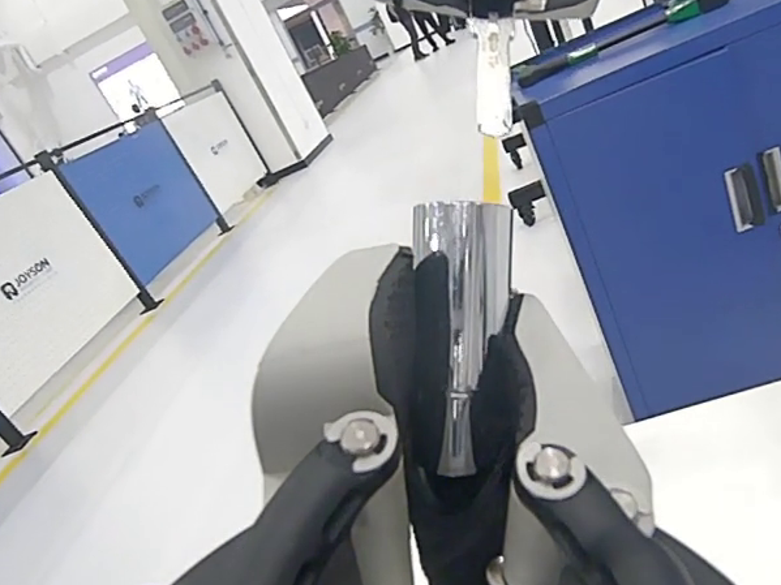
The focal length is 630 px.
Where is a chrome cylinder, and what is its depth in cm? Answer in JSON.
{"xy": [468, 233], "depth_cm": 10.9}
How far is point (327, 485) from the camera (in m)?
0.081
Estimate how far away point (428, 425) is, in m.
0.106
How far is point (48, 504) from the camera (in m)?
2.359
